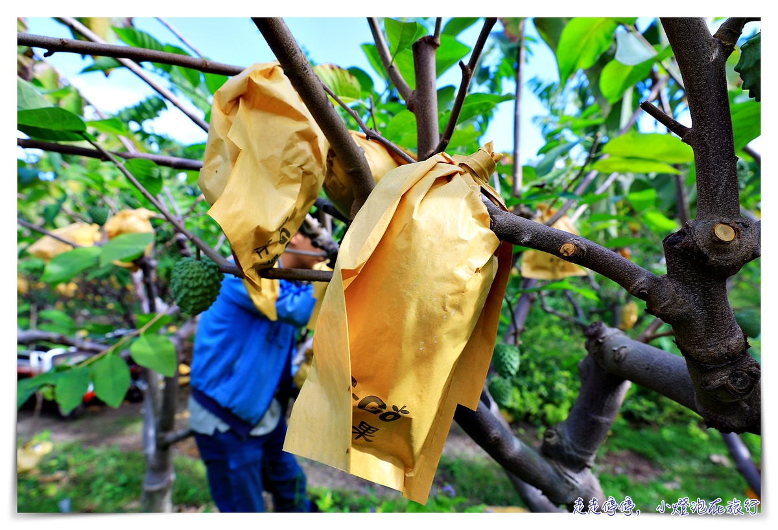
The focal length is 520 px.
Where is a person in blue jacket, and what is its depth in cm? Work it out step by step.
Location: (249, 391)
Opposite edges: (240, 510), (299, 232)
Apparent size = sqrt((299 - 240)**2 + (510 - 232)**2) = 284 px
Real size ~ 105.0 cm
Distance from the camera = focal length * real size / apparent size = 520 * 105.0 / 284 = 192.3 cm
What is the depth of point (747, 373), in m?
0.605
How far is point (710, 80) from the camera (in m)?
0.598
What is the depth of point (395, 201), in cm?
58.5
